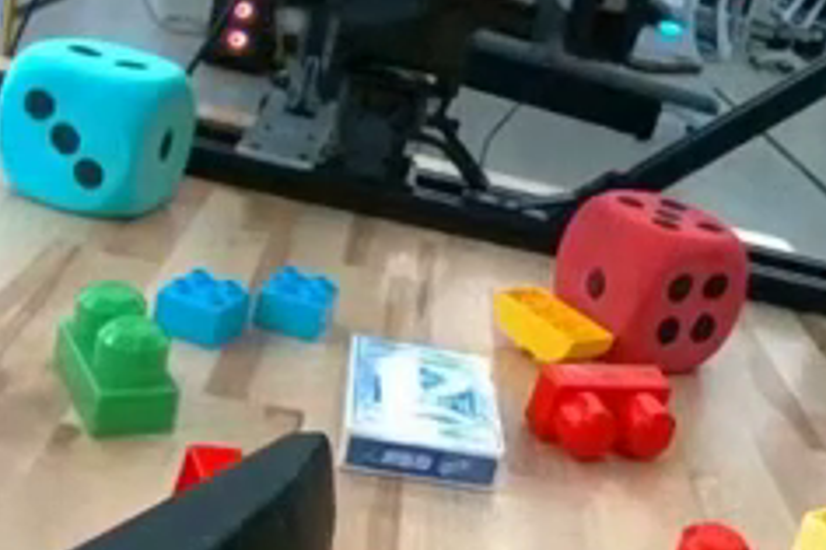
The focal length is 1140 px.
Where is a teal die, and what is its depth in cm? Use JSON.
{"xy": [99, 103], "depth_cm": 59.8}
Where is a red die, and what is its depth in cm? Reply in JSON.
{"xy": [652, 264], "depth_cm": 59.6}
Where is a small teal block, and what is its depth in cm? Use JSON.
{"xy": [201, 313], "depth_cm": 50.9}
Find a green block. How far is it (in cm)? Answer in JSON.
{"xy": [113, 348], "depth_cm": 42.0}
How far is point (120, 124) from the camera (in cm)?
60.0
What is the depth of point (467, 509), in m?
0.444
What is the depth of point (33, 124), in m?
0.604
